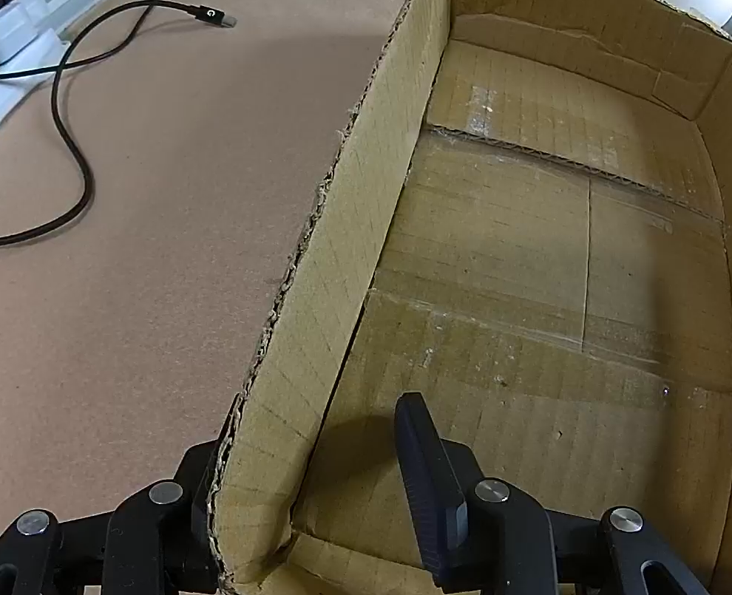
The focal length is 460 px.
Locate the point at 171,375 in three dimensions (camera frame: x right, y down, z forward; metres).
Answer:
(-0.065, 0.027, 0.141)

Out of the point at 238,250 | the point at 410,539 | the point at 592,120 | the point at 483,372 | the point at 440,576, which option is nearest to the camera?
the point at 440,576

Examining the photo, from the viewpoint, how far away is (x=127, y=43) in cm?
22.9

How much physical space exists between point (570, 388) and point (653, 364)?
0.04 m

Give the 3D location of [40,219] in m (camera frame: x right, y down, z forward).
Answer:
(-0.150, -0.036, 0.168)

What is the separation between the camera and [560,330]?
14.5 centimetres

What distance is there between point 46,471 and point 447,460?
0.14 metres

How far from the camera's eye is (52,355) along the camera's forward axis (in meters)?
0.14

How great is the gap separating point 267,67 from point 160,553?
0.731 ft

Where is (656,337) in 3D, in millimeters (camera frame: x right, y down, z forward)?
(109, 15, 144)

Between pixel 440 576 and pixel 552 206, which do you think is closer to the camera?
pixel 440 576

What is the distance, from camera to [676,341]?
0.472 feet

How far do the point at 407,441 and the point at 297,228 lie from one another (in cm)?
9.3

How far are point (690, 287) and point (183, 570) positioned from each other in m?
0.20

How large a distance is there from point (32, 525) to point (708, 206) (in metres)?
0.27

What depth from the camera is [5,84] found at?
19.2 centimetres

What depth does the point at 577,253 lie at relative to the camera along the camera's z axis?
0.16 m

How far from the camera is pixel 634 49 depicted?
0.18 m

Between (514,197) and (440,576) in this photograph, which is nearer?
(440,576)

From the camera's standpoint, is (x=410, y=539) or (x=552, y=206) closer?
(x=410, y=539)

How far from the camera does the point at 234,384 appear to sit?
14.1 centimetres

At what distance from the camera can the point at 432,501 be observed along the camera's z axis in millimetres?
81

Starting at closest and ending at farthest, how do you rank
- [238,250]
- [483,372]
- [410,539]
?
[410,539] < [483,372] < [238,250]
